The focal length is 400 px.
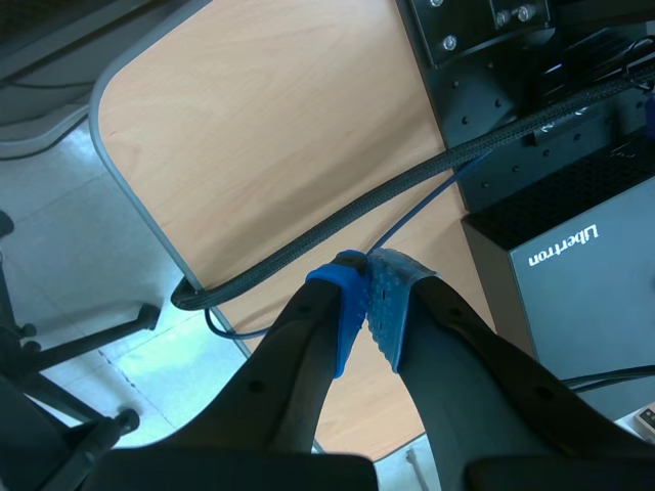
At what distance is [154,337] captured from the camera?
123.0cm

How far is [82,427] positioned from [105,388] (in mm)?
454

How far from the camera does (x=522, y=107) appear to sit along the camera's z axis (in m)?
0.327

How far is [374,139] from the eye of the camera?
32.1 centimetres

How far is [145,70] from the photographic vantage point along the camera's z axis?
0.271 meters

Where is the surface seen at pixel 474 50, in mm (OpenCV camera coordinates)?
(103, -146, 288)

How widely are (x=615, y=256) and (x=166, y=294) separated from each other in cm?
112.3

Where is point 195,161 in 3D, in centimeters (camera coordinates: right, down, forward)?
(-10.1, -6.9, 30.2)

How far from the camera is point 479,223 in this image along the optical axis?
13.45 inches

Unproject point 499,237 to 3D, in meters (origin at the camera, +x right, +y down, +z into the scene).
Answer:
(0.132, -0.012, 0.313)

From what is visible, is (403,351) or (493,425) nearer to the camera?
(493,425)

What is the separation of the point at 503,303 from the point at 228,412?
0.342 m

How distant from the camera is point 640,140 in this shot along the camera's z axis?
0.336m

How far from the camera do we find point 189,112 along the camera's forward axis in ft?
0.942

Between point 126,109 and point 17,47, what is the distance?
0.239 m

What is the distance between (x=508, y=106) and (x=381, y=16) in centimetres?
12.5

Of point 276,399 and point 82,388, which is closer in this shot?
point 276,399

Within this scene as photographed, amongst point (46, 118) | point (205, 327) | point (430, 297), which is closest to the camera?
point (430, 297)

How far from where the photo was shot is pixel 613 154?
0.337 metres

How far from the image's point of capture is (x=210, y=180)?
0.310m

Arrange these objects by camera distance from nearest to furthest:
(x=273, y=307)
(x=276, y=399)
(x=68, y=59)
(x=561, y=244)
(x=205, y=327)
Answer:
1. (x=276, y=399)
2. (x=561, y=244)
3. (x=273, y=307)
4. (x=68, y=59)
5. (x=205, y=327)

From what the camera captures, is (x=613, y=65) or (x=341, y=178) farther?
(x=341, y=178)

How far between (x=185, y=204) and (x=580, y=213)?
29.9 cm
